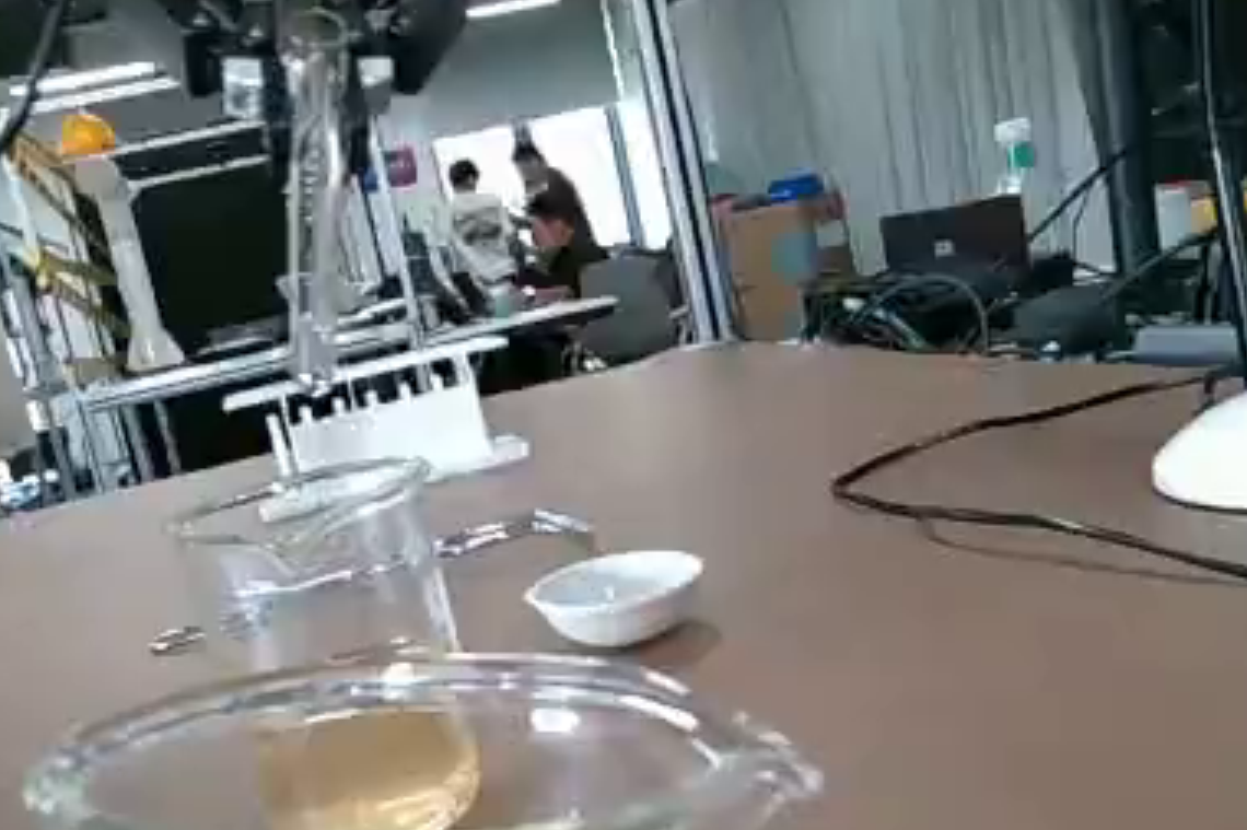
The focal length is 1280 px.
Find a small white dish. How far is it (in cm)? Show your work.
Pixel: (612, 601)
Opposite edges: (529, 600), (690, 600)
Apparent size = 690 - 529 = 161 px
True size: about 6.5 cm
Distance = focal length * true size / apparent size = 1280 * 6.5 / 161 = 51.7 cm
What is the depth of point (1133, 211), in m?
1.17
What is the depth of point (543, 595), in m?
0.50
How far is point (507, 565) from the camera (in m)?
0.66
